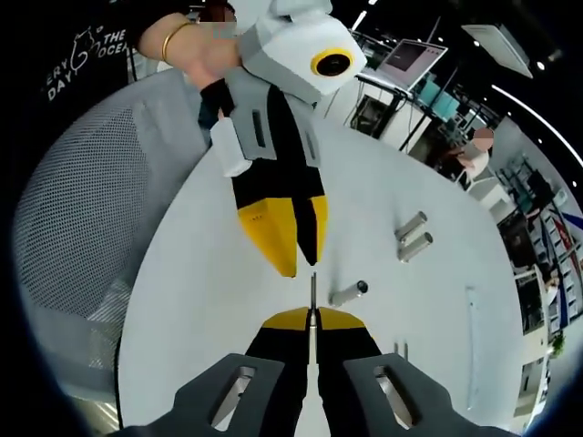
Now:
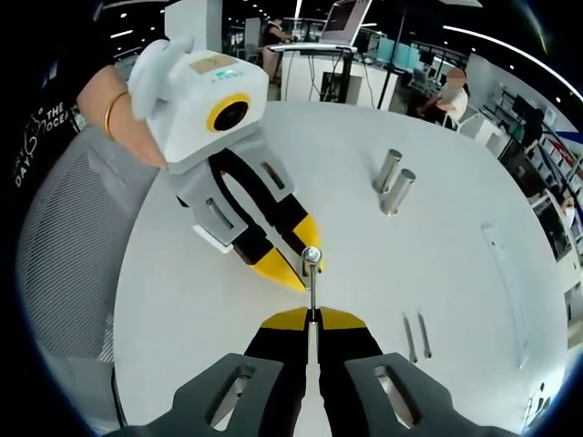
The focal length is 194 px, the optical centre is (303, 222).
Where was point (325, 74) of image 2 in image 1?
[365, 97]
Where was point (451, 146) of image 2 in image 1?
[461, 209]
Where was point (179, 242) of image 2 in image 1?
[226, 237]
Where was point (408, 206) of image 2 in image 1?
[416, 258]
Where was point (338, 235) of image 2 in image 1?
[363, 269]
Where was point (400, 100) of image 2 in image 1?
[423, 141]
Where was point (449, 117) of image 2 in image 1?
[465, 173]
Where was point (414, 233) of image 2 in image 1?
[415, 281]
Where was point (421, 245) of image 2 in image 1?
[418, 292]
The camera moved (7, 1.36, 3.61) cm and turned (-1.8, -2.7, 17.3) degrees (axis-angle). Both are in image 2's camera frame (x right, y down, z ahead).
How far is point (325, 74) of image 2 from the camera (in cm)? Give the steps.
Match in image 1: (365, 97)
Lens distortion: too large to triangulate
Depth by eye: about 149.7 cm
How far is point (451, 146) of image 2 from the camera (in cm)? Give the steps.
Match in image 1: (461, 209)
Lens distortion: too large to triangulate
Depth by eye: about 43.0 cm
